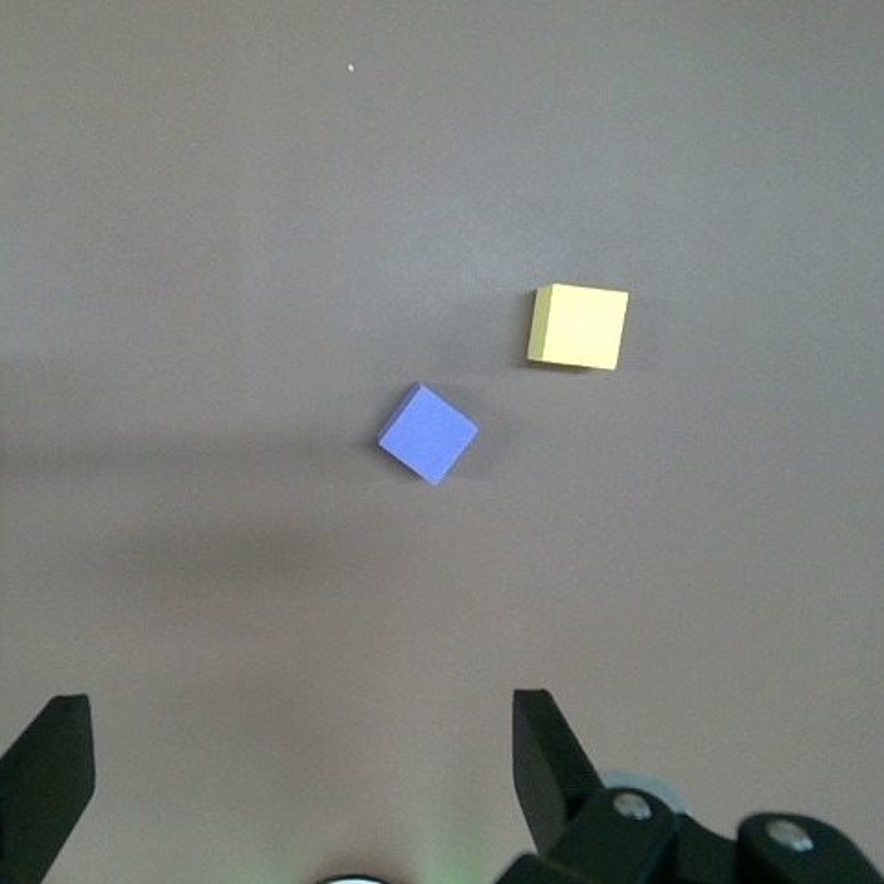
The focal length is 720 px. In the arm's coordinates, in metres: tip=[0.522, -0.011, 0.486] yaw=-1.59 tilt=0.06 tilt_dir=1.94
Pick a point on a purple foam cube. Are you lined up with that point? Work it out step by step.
Purple foam cube: at (426, 433)
Spot straight below the gripper: (365, 435)
Offset right in the picture ≈ 0.052 m
Offset up in the picture ≈ 0.008 m
Picture right, in the arm's axes = (cos(yaw), sin(yaw)) = (cos(-1.59), sin(-1.59)) = (-0.019, -1.000)
Picture up, in the arm's axes = (-sin(yaw), cos(yaw)) = (1.000, -0.019)
Move = offset right * picture right + offset up * picture up = 0.052 * (-0.019, -1.000) + 0.008 * (1.000, -0.019) = (0.007, -0.052) m
Goal = tip + move = (0.522, -0.011) + (0.007, -0.052) = (0.529, -0.063) m
Distance to move = sqrt(0.007^2 + (-0.052)^2) = 0.052 m
Lined up (within 0.02 m)? 0.052 >= 0.02, so no
